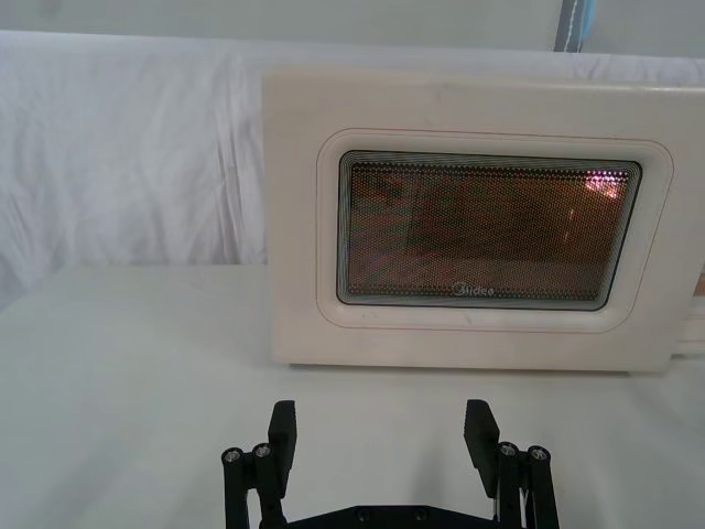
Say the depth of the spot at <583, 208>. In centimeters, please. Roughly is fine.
34 cm

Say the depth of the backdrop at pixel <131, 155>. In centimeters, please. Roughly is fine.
62 cm

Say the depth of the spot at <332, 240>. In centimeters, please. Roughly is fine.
34 cm

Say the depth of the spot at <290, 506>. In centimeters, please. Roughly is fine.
27 cm

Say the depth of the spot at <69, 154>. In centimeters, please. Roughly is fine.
61 cm

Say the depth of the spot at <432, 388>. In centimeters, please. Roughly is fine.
37 cm

